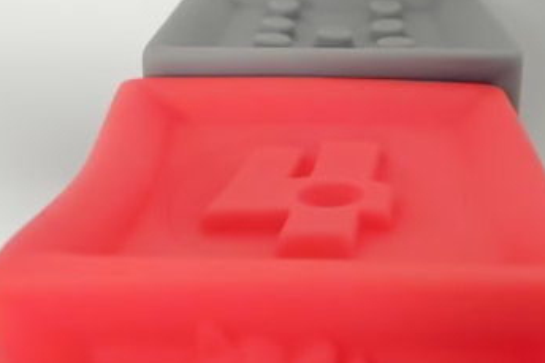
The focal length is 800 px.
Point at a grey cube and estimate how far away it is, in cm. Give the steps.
Position in the image: (434, 32)
Edges: (166, 19), (517, 47)
Size in pixels = sqrt((517 - 166)^2 + (47 - 19)^2) = 352 px
Physical size: about 5.5 cm
Depth = focal length * physical size / size in pixels = 800 * 5.5 / 352 = 12.5 cm
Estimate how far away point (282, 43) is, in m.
0.12
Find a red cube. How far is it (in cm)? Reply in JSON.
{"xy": [209, 308], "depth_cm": 6.9}
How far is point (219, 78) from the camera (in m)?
0.11
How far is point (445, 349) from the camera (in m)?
0.07
